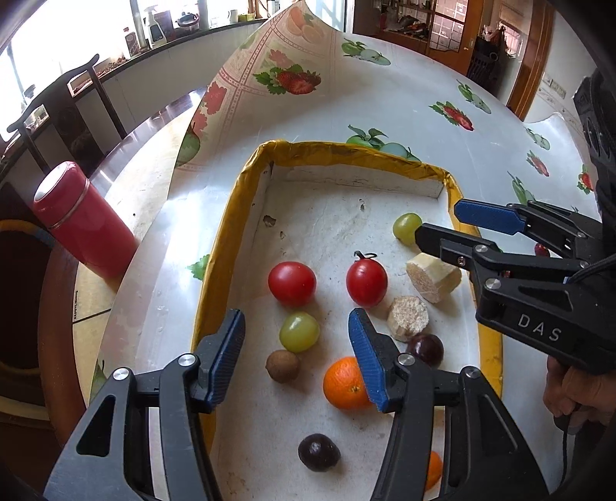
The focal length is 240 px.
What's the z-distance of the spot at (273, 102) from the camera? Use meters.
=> About 0.240 m
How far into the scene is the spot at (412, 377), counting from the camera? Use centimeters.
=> About 6.5 cm
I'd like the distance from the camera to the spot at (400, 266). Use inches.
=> About 6.7 in
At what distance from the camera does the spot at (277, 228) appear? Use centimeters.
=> About 18.5 cm
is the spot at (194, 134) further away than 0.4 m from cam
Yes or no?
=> No
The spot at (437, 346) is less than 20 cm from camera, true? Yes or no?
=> Yes
